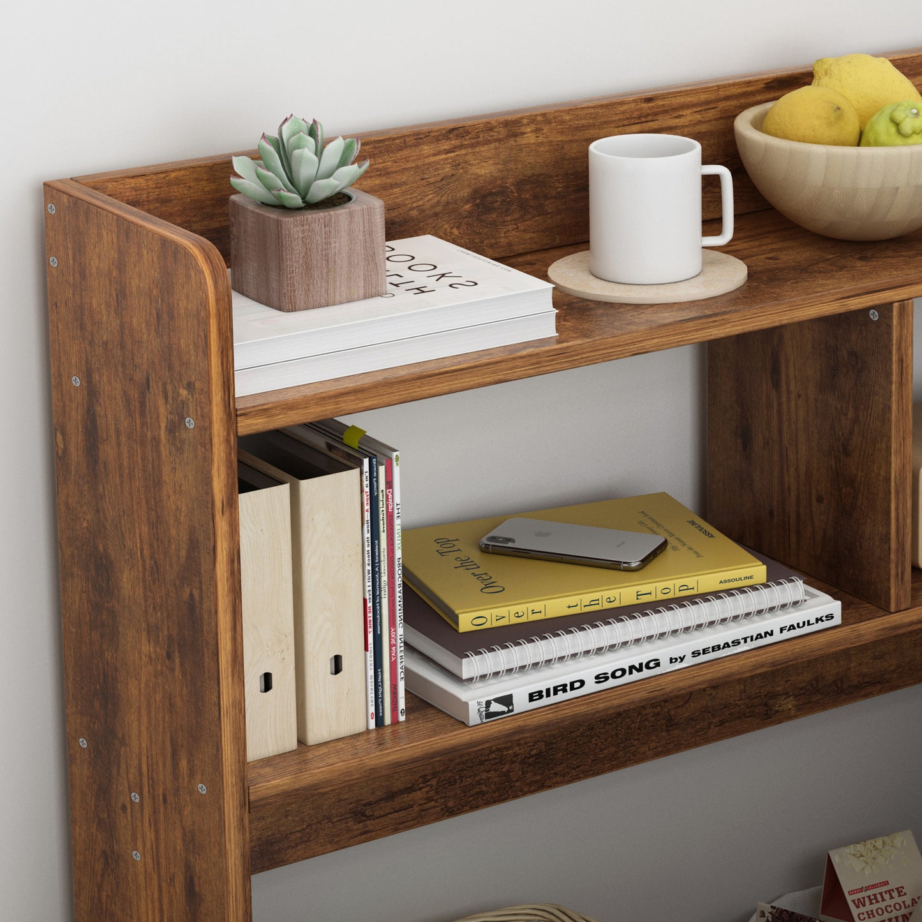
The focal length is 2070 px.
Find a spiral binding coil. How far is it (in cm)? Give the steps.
Position in the image: (631, 629)
Opposite edges: (470, 665), (802, 587)
Span in pixels = √((802 − 470)² + (665 − 587)²) = 341 px
Real span ≈ 25.4 cm
Distance = focal length × real span / span in pixels = 2070 × 25.4 / 341 = 154.2 cm
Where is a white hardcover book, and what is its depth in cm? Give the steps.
Position in the image: (609, 664)
Opposite edges: (414, 693), (838, 616)
Span in pixels = √((838 − 414)² + (693 − 616)²) = 431 px
Real span ≈ 31.7 cm
Distance = focal length × real span / span in pixels = 2070 × 31.7 / 431 = 152.2 cm
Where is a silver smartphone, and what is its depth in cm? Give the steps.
Position in the image: (573, 544)
Opposite edges: (480, 538), (661, 549)
Span in pixels = √((661 − 480)² + (549 − 538)²) = 181 px
Real span ≈ 14.3 cm
Distance = focal length × real span / span in pixels = 2070 × 14.3 / 181 = 163.5 cm
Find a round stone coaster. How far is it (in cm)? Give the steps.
Position in the image: (688, 289)
Opposite edges: (553, 282), (745, 279)
Span in pixels = √((745 − 553)² + (282 − 279)²) = 192 px
Real span ≈ 14.0 cm
Distance = focal length × real span / span in pixels = 2070 × 14.0 / 192 = 150.9 cm
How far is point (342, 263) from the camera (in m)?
1.38
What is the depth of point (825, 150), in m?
1.53
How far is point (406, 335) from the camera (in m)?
1.37
